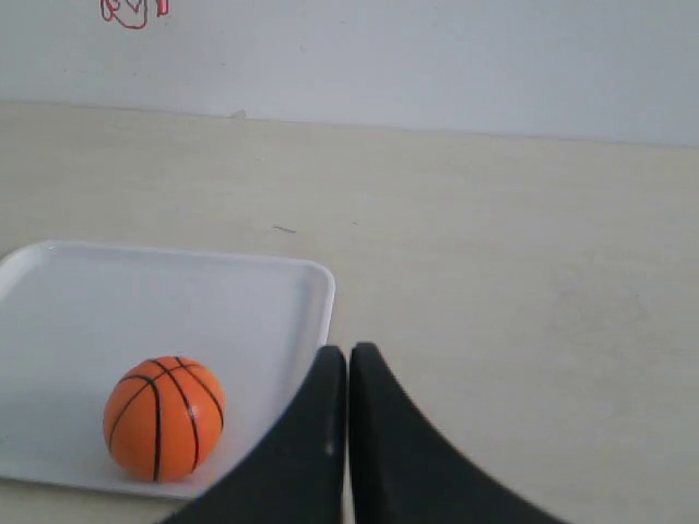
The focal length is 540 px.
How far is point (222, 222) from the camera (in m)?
0.485
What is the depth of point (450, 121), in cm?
64.3
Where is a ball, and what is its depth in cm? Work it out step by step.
Pixel: (165, 417)
Edges: (164, 357), (164, 483)
Size in the image = 483 - 357 = 126 px
True size ≈ 6.0 cm
Distance from the camera = focal length × true size / size in the image = 540 × 6.0 / 126 = 25.7 cm
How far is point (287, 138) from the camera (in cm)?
63.8
